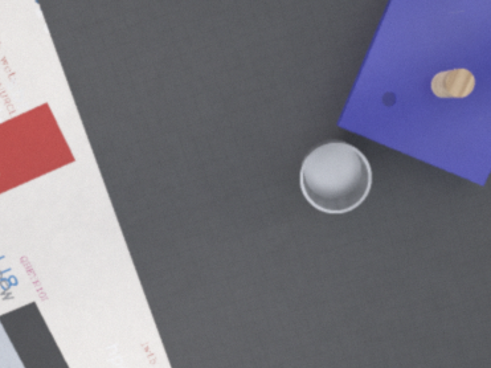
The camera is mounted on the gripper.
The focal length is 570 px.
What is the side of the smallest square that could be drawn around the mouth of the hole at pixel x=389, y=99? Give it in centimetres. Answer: 1
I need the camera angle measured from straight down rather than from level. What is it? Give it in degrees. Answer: 10
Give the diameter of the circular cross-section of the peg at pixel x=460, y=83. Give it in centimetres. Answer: 2
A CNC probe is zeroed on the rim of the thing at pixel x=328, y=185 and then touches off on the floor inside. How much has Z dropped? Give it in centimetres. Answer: 4
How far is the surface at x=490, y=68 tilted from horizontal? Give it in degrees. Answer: 0
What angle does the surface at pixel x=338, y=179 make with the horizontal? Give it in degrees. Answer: 0
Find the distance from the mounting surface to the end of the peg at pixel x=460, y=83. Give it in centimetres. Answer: 4
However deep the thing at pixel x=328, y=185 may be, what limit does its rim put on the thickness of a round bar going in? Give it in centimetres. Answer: 5
